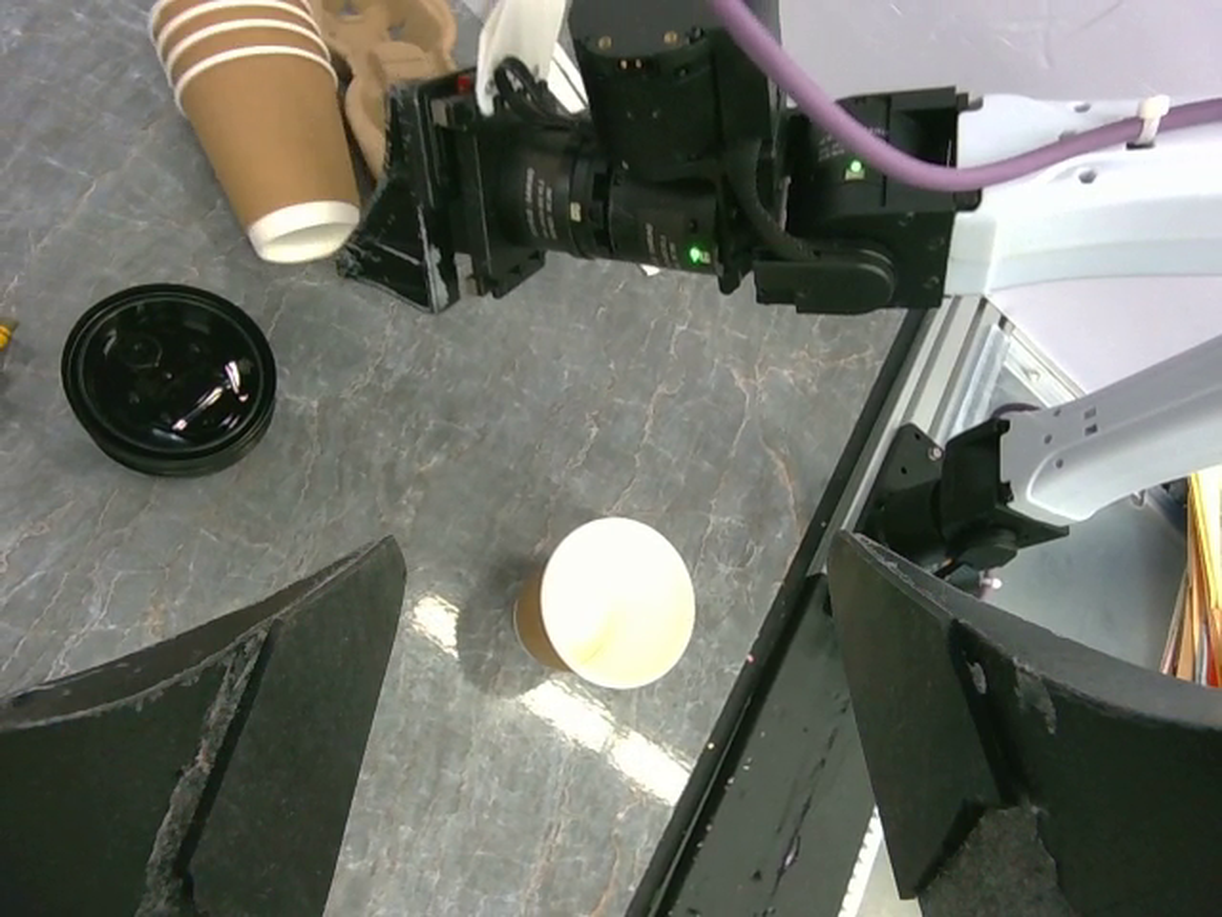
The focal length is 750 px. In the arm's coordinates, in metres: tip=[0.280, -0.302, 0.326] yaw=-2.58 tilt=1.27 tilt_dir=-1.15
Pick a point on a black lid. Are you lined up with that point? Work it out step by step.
Black lid: pixel (167, 371)
Where the gripper would land, going straight down: (393, 676)
Offset right in the image ≈ -0.133 m
Offset up in the image ≈ 0.140 m
Image right, in the arm's axes = (cos(yaw), sin(yaw)) = (cos(-2.58), sin(-2.58)) = (-0.846, -0.533)
Image up, in the arm's axes = (-sin(yaw), cos(yaw)) = (0.533, -0.846)
Move = offset right × image right + offset up × image up = -0.133 × (-0.846, -0.533) + 0.140 × (0.533, -0.846) = (0.187, -0.048) m
Target = tip + move = (0.280, -0.302) + (0.187, -0.048) = (0.467, -0.350) m
Distance to move = √(0.187² + (-0.048)²) = 0.193 m
Lined up (within 0.02 m)? 0.193 ≥ 0.02, so no
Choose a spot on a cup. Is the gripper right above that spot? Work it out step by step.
Cup: pixel (604, 616)
Where the gripper would land, going straight down: (393, 676)
Offset right in the image ≈ 0.125 m
Offset up in the image ≈ 0.041 m
Image right, in the arm's axes = (cos(yaw), sin(yaw)) = (cos(-2.58), sin(-2.58)) = (-0.846, -0.533)
Image up, in the arm's axes = (-sin(yaw), cos(yaw)) = (0.533, -0.846)
Move = offset right × image right + offset up × image up = 0.125 × (-0.846, -0.533) + 0.041 × (0.533, -0.846) = (-0.084, -0.101) m
Target = tip + move = (0.280, -0.302) + (-0.084, -0.101) = (0.196, -0.403) m
Distance to move = √((-0.084)² + (-0.101)²) = 0.131 m
Lined up (within 0.02 m)? 0.131 ≥ 0.02, so no
